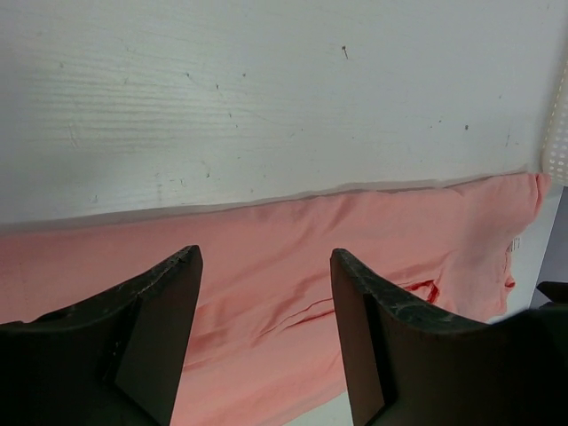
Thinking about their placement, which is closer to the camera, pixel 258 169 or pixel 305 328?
pixel 258 169

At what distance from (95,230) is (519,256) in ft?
2.147

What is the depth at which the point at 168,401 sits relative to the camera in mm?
108

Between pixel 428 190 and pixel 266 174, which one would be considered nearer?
pixel 266 174

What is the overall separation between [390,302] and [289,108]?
188mm

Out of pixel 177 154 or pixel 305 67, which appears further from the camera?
pixel 305 67

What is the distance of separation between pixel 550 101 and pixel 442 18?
0.306m

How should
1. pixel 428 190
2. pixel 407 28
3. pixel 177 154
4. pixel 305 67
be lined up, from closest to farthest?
pixel 177 154, pixel 305 67, pixel 407 28, pixel 428 190

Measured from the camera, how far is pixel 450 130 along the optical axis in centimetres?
36.9

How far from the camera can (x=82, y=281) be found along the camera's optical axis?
19.5 cm

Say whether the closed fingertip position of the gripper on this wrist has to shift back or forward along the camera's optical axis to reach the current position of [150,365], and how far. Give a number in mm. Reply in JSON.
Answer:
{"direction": "back", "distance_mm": 56}

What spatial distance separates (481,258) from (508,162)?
0.137 metres

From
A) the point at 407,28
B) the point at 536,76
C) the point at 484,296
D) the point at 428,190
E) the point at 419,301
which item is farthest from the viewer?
the point at 484,296

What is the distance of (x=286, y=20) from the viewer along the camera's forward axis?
0.226 m

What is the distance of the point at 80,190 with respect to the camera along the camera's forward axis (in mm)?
184

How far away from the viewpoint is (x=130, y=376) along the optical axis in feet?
0.266

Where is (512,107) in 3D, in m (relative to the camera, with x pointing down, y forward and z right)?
(-0.138, 0.436, 0.298)

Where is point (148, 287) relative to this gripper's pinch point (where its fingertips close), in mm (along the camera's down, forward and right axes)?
(3, -52, -31)

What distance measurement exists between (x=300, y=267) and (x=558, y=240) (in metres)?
0.667

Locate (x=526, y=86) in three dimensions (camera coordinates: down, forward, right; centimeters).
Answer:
(-16.7, 44.3, 32.1)

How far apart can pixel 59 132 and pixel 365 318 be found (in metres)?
0.169

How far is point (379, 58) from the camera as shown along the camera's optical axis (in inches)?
11.11

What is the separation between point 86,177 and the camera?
0.604 ft

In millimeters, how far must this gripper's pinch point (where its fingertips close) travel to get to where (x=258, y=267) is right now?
120

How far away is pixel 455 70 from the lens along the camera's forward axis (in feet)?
1.133

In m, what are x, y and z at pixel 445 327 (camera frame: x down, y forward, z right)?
(0.021, 0.065, 0.032)

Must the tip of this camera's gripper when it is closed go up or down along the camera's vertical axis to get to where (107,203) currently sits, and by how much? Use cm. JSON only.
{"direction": "up", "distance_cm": 2.4}
